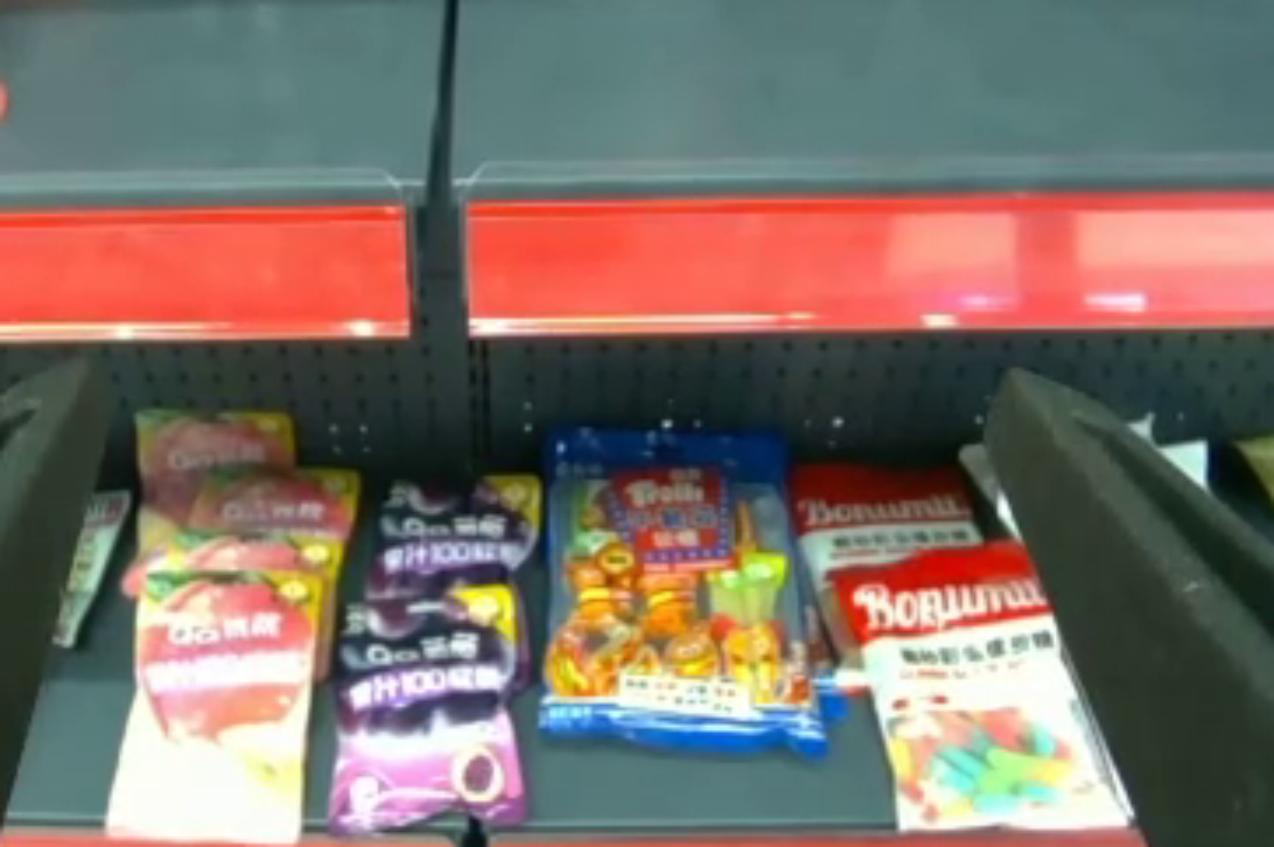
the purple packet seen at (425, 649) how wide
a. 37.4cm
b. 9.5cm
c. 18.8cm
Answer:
b.
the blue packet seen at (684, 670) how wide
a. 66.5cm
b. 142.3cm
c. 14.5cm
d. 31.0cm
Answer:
c.
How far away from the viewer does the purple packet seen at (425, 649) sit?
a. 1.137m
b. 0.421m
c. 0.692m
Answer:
c.
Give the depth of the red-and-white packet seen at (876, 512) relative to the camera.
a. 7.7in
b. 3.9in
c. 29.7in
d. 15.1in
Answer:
c.
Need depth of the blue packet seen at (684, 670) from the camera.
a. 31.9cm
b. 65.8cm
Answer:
b.
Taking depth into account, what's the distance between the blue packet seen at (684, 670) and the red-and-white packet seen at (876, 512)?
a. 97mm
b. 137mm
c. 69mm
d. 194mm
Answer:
d.
